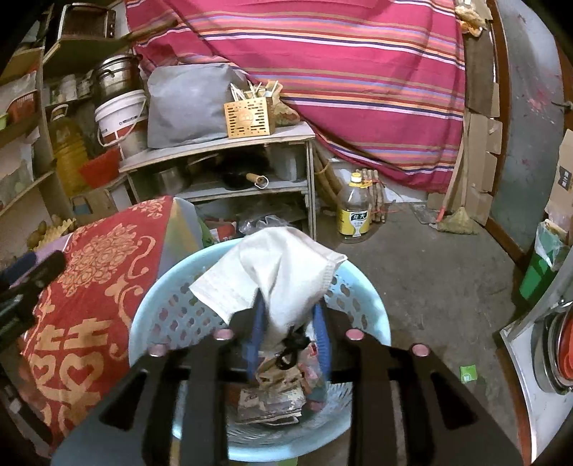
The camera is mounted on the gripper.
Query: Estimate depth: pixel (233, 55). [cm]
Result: 73.5 centimeters.
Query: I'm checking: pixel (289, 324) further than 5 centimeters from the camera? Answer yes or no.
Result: Yes.
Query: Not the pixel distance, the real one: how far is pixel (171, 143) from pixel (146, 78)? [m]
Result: 0.515 meters.
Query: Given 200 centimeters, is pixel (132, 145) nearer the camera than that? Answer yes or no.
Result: Yes.
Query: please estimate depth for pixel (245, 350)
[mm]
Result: 70 millimeters.
